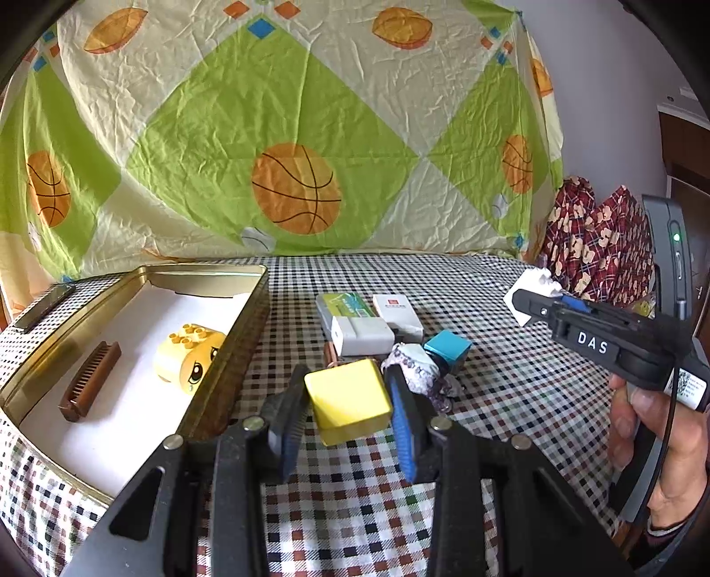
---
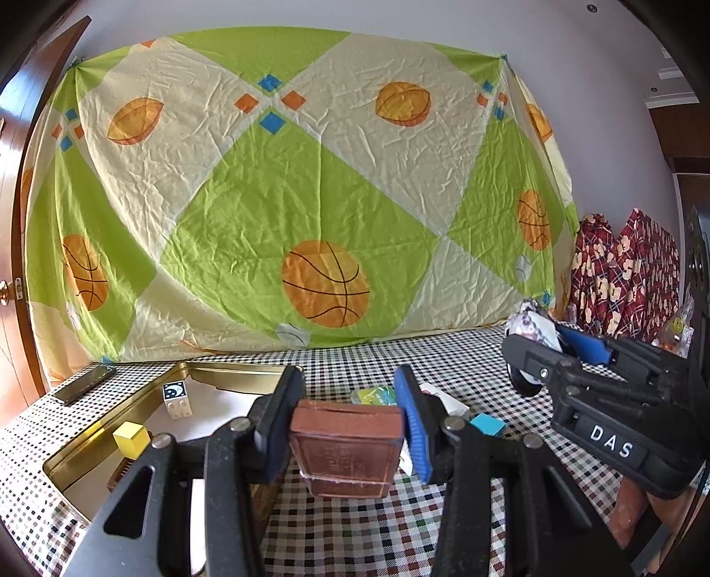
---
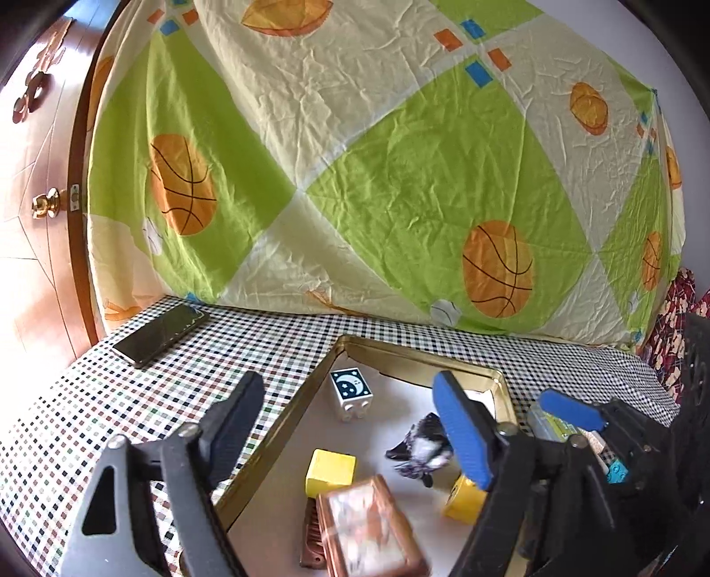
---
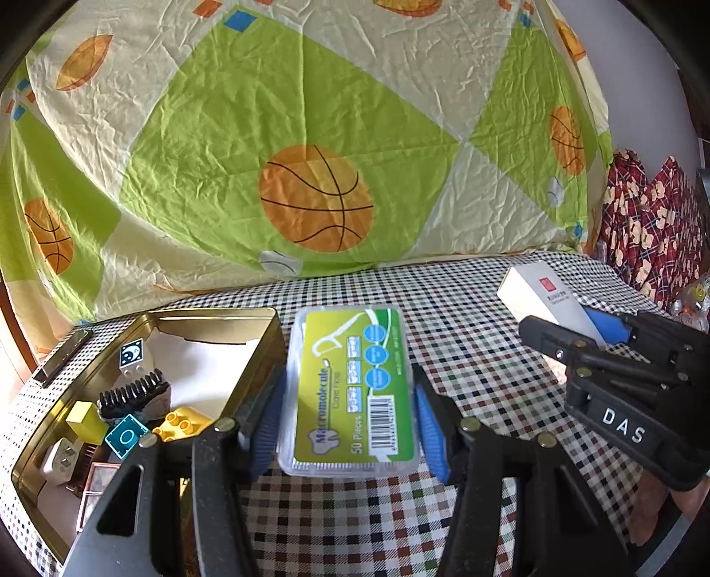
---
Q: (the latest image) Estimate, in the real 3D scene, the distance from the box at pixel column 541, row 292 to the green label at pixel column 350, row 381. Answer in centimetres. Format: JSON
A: {"estimate_cm": 12.4}
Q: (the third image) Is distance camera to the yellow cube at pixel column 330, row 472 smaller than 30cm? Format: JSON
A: {"estimate": true}
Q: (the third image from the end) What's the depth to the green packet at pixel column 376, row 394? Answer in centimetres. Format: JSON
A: {"estimate_cm": 30.8}
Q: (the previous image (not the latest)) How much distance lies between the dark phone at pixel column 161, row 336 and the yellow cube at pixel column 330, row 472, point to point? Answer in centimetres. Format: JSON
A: {"estimate_cm": 30.6}
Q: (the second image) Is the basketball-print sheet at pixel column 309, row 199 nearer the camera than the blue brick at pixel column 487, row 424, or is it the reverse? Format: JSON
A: {"estimate": "blue brick"}
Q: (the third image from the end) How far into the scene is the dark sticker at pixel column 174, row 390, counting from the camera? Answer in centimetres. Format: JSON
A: {"estimate_cm": 28.0}
